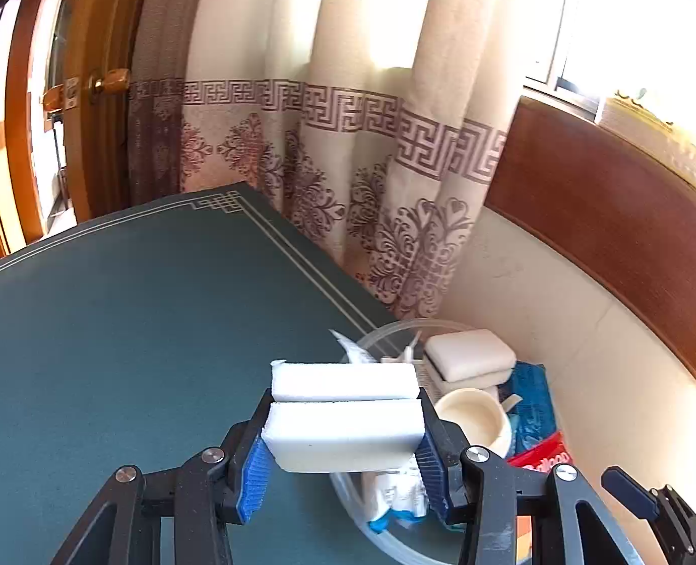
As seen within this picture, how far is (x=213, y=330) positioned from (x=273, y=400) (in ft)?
0.641

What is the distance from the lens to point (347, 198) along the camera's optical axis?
0.354 meters

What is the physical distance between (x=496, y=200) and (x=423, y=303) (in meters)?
0.126

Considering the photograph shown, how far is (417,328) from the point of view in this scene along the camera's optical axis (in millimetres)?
279

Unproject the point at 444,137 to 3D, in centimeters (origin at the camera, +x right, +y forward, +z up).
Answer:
(7.8, 22.8, 12.1)

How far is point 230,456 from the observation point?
0.072 meters

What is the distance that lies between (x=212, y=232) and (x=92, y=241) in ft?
0.598

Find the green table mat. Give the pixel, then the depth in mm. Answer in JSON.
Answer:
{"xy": [94, 354], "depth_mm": 207}

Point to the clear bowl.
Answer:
[386, 550]

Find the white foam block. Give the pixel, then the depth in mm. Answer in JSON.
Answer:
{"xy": [343, 427], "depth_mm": 85}

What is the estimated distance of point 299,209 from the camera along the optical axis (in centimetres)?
40.8

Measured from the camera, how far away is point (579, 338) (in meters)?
0.223

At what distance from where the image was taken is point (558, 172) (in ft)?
0.656

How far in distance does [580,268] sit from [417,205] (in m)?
0.155

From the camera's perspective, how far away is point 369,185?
0.370 m

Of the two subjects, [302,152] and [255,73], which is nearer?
[302,152]

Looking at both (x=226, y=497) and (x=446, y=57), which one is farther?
(x=446, y=57)

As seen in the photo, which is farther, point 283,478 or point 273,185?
point 273,185

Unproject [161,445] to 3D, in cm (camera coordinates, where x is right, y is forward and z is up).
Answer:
(-13.6, 17.0, -11.3)

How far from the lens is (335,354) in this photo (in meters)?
0.274
